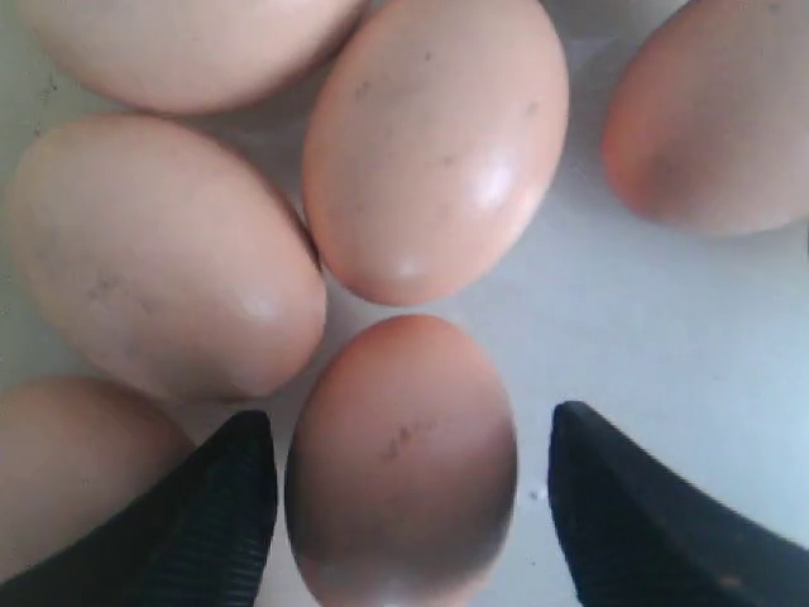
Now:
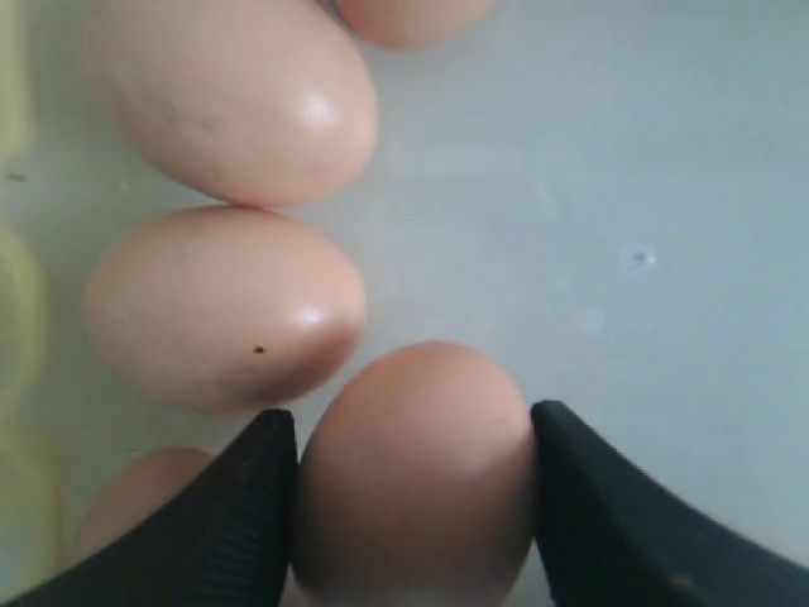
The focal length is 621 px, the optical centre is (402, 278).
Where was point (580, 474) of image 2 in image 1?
on the gripper
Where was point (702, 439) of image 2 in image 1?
out of view
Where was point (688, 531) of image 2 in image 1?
on the gripper
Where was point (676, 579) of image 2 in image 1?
on the gripper
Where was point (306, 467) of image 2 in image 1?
on the gripper
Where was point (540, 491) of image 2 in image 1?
on the gripper
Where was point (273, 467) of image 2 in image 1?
on the gripper
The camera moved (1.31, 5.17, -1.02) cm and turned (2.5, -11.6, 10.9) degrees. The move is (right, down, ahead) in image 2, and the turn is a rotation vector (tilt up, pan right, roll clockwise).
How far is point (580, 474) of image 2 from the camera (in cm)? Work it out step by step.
Same point in image 1: it moves with the camera, so can't triangulate
Depth by eye: about 9.0 cm
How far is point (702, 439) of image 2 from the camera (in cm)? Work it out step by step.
Same point in image 1: out of view, so can't triangulate
Depth by eye: about 15.5 cm
